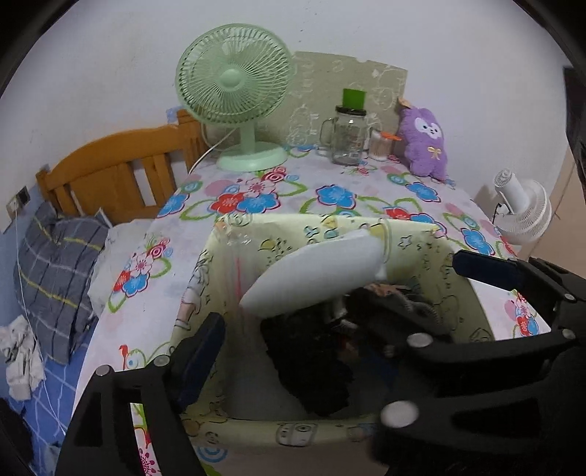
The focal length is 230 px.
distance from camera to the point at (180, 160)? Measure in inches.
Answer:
23.5 in.
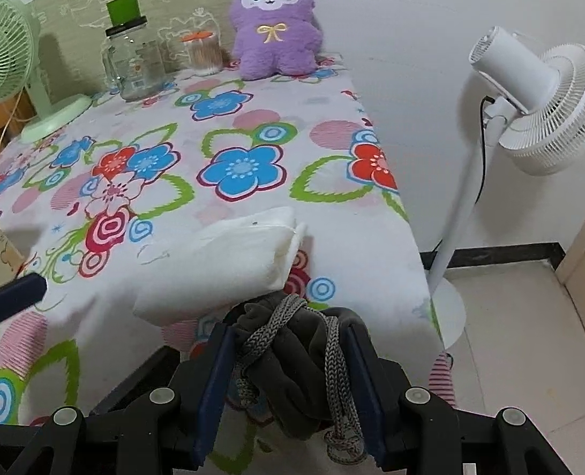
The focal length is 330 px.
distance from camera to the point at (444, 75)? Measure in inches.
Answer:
23.2 in.
